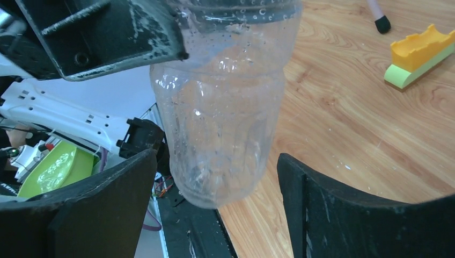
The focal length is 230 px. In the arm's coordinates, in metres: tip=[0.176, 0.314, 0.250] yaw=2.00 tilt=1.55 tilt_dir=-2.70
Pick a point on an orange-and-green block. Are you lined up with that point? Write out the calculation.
Orange-and-green block: at (420, 51)
Where the gripper would land if lowered straight down: (318, 233)
Error right in the picture ≈ 0.192 m
Error up in the picture ≈ 0.181 m
Picture right, in the arm's axes = (cos(yaw), sin(yaw)) = (cos(2.00), sin(2.00)) = (-0.416, 0.909)
Picture up, in the arm's axes = (-sin(yaw), cos(yaw)) = (-0.909, -0.416)
Move = error right × picture right + error up × picture up = 0.192 × (-0.416, 0.909) + 0.181 × (-0.909, -0.416) = (-0.244, 0.099) m
New position = tip + move = (0.176, 0.314) + (-0.244, 0.099) = (-0.068, 0.413) m
Distance to move = √((-0.244)² + 0.099²) = 0.263 m
Lined up (within 0.02 m)? 0.263 ≥ 0.02, so no
